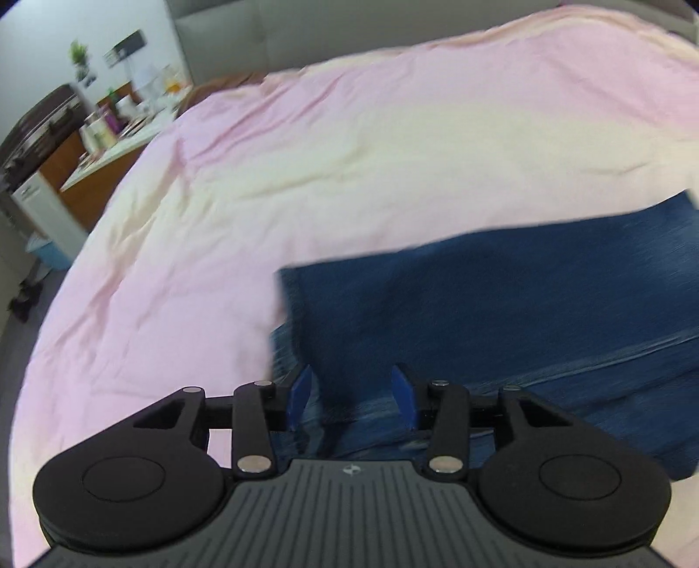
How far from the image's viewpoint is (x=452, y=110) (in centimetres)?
40.8

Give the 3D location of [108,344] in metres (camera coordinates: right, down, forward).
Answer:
(-0.291, 0.064, 0.305)

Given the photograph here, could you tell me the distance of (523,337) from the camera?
0.233m

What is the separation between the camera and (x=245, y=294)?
308 millimetres

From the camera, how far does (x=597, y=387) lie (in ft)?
0.605

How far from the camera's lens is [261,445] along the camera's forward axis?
0.220 feet

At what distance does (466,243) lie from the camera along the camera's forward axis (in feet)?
0.940

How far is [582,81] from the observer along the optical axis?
16.20 inches

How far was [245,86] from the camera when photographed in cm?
71.4

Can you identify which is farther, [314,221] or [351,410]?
[314,221]

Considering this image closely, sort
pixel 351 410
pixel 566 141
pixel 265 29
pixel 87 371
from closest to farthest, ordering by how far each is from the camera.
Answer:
1. pixel 351 410
2. pixel 87 371
3. pixel 566 141
4. pixel 265 29

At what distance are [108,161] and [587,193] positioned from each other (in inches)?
50.83

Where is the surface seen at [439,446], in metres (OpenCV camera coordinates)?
(0.020, 0.036, 0.067)

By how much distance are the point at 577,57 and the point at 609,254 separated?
20.58 inches

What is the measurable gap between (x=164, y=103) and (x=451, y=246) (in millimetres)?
1221

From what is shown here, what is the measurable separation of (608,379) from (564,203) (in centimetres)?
20.2

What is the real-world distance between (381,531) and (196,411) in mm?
60

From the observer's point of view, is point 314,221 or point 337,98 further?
point 337,98

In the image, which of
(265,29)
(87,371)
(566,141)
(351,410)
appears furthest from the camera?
(265,29)

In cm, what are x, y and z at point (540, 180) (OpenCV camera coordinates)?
(21.8, -12.8, 31.7)

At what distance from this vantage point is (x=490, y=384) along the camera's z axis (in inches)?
8.51

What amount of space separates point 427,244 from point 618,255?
20.8 cm

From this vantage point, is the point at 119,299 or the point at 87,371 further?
the point at 119,299
